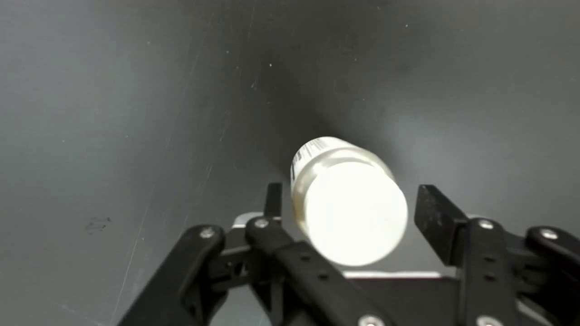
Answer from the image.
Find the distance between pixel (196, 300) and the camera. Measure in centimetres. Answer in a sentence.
The depth is 9.0 cm.

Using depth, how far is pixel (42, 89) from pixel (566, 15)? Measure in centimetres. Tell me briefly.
~35.4 cm

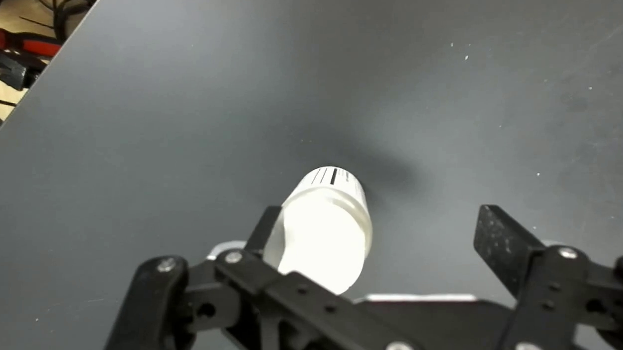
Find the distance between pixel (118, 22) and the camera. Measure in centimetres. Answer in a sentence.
The depth is 25.4 cm.

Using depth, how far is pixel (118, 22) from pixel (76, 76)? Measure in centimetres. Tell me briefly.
~4.9 cm

